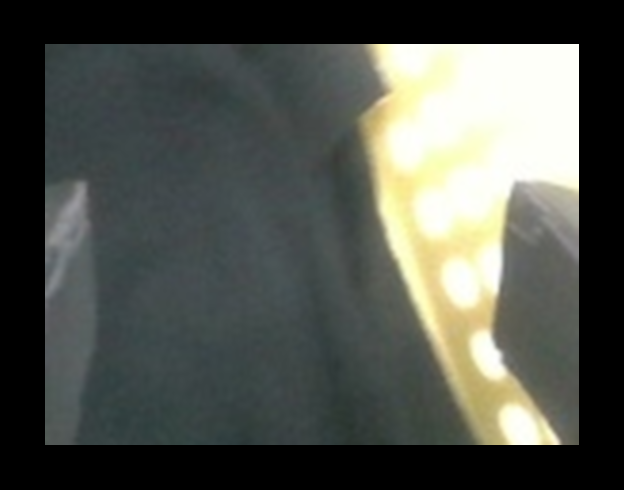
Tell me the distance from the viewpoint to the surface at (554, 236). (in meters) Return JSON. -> {"value_m": 0.102}
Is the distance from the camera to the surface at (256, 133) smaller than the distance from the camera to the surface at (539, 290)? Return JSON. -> {"value": false}
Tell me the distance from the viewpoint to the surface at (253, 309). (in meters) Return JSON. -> {"value_m": 0.199}
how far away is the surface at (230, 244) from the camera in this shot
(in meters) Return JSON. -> {"value_m": 0.201}
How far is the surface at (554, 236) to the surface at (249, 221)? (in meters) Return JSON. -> {"value_m": 0.111}
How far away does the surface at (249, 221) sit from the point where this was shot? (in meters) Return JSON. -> {"value_m": 0.203}
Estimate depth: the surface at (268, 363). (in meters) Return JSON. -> {"value_m": 0.197}
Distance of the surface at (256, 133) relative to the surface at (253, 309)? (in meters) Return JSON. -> {"value_m": 0.044}
